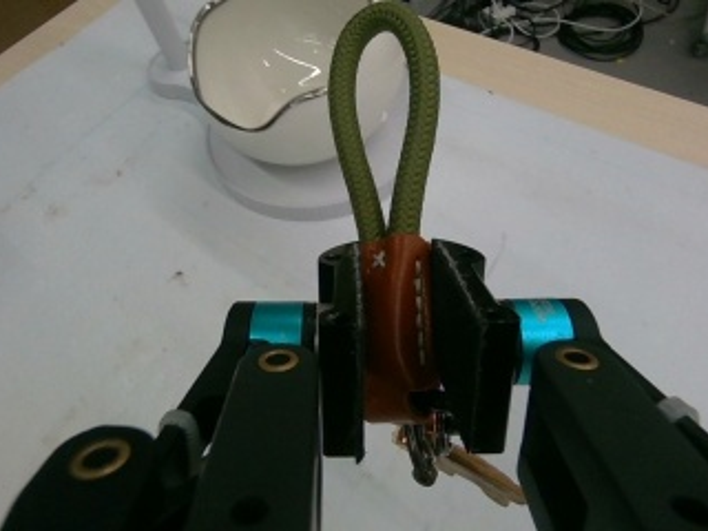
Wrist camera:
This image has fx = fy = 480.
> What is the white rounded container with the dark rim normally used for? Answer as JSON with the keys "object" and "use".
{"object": "bowl", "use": "holding food or other small items"}
> What is the distance between the camera and the keychain @ (392, 321) (meters)?
Its depth is about 0.096 m.
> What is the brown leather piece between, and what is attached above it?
The brown leather piece is between the two black gripper jaws, with a green cord loop above it.
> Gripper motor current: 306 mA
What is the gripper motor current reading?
306 mA
> From the camera, how far is pixel (290, 279) (meters)?
0.301 m.
> So which is further, pixel (552, 388) or pixel (434, 195)?
Pixel (434, 195) is deeper.
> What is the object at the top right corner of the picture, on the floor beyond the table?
Coiled cables
